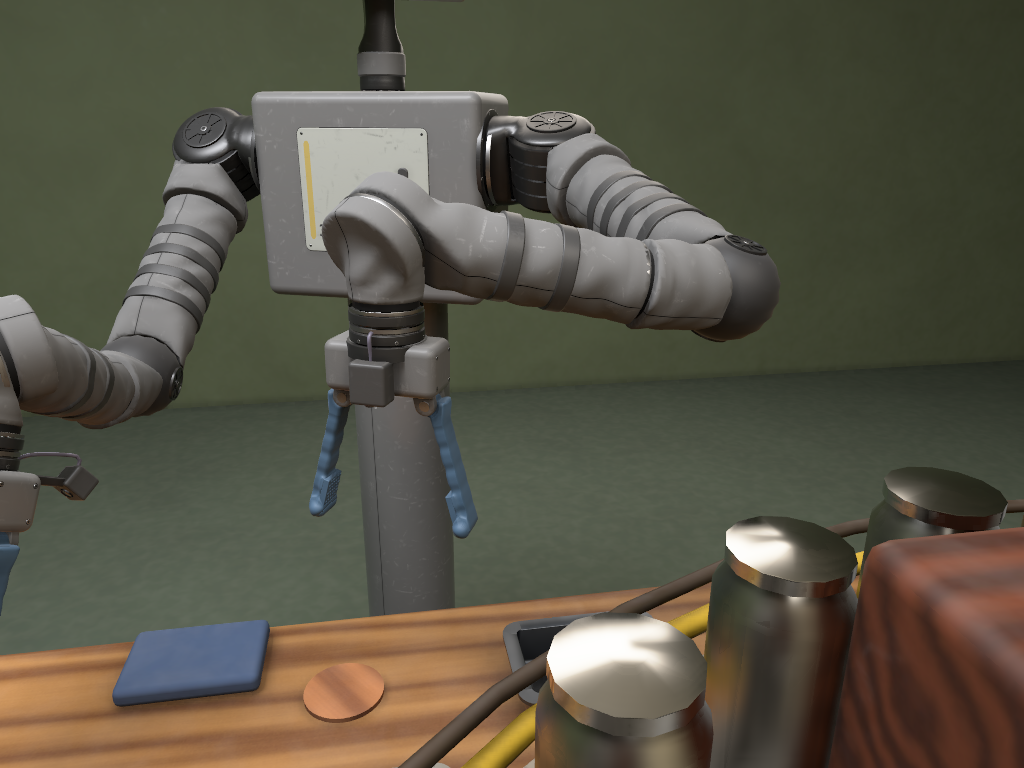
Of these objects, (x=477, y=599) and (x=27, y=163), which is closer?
(x=477, y=599)

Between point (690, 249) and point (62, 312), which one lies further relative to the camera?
point (62, 312)

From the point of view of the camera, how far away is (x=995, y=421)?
3.401m

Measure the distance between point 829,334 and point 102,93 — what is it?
11.587 feet

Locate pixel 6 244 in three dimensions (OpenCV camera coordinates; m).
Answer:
(-2.090, -0.577, 3.175)

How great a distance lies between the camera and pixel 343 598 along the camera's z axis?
2142mm

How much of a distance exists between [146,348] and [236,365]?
2731 mm

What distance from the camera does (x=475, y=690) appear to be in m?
0.784

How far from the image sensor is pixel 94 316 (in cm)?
332.8

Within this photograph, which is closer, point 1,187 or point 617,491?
point 617,491

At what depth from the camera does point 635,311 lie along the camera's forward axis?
2.176 feet

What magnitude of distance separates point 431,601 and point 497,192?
26.50 inches

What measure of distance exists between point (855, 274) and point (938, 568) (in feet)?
12.787

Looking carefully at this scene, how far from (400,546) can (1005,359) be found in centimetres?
420.9

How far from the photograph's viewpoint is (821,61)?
352.3cm

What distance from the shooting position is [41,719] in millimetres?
745

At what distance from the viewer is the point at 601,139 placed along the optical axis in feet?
3.086

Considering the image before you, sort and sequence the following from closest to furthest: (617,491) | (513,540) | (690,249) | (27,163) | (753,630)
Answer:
(753,630) < (690,249) < (513,540) < (617,491) < (27,163)

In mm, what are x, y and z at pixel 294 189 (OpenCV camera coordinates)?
(-293, -262, 1035)

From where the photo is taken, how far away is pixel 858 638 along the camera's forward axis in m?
0.424

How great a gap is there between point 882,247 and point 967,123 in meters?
0.691

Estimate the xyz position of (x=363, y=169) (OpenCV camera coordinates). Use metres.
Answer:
(-0.194, -0.280, 1.004)

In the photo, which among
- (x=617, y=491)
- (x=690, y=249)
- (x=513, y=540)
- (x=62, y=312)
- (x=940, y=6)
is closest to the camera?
(x=690, y=249)
